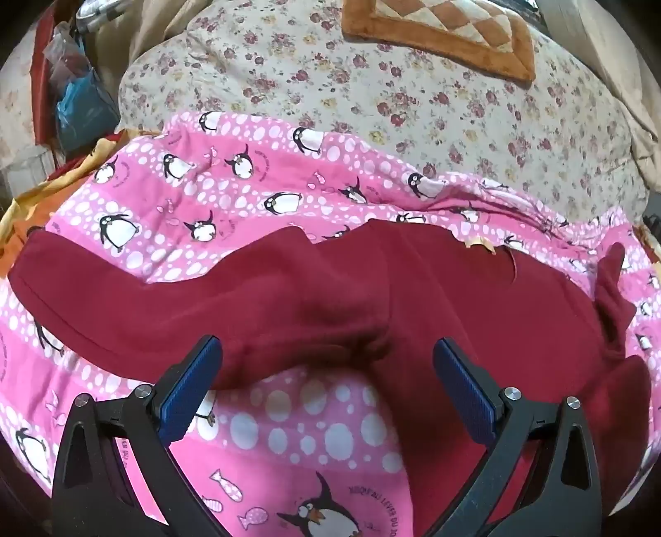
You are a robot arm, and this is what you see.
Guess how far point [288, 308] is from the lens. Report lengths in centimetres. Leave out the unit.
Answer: 17.5
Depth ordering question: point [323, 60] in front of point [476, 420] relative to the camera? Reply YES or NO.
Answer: NO
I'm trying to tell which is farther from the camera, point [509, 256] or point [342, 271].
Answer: point [509, 256]
